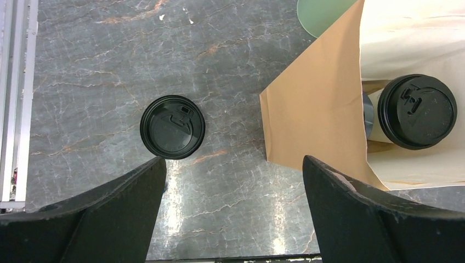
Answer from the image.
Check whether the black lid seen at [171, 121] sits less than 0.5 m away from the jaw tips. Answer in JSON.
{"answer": true}
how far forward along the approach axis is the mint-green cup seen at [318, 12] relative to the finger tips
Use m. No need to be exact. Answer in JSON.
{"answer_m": 0.32}
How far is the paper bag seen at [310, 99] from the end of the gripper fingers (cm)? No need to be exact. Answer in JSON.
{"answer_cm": 8}
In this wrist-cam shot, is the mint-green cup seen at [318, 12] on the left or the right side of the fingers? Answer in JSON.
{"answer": "right"}
